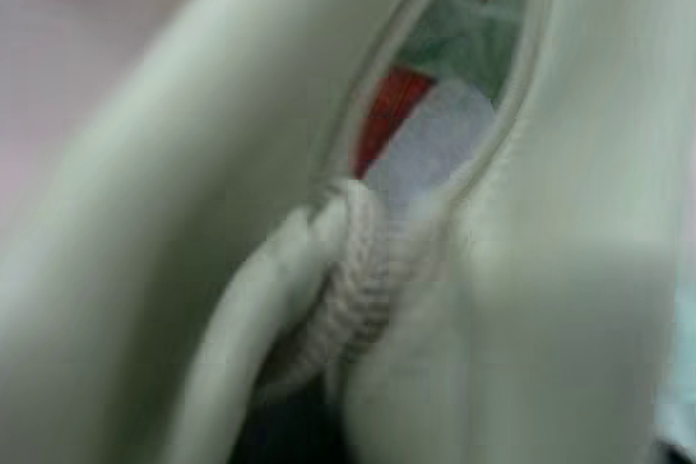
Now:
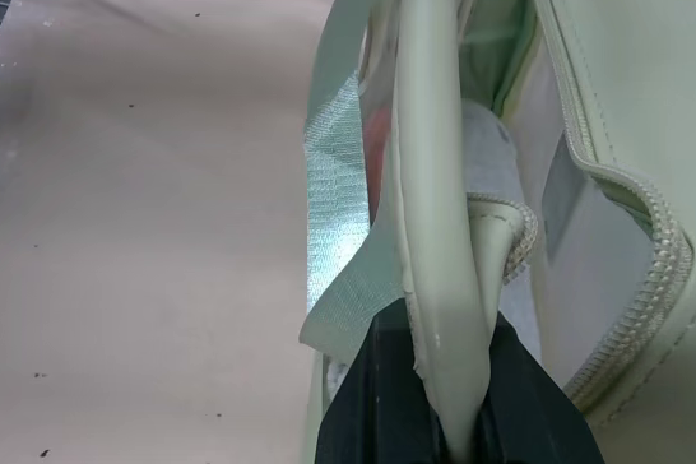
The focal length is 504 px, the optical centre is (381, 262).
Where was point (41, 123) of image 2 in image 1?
out of view
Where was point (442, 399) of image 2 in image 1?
moved
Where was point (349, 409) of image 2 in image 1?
on the gripper
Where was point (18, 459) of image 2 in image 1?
out of view
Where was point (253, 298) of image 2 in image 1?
hidden
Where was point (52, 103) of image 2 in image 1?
out of view
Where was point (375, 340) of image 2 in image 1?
on the gripper
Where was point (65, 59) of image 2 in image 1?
out of view
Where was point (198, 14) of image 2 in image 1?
out of view
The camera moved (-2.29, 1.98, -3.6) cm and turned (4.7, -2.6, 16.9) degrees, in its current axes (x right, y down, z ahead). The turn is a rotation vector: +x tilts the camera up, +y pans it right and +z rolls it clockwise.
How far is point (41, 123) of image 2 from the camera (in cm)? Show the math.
Match in image 1: out of view, so can't triangulate
Estimated depth ≈ 24.9 cm
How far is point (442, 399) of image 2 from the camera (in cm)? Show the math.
Match in image 1: it moved, so can't triangulate
Estimated depth ≈ 6.2 cm
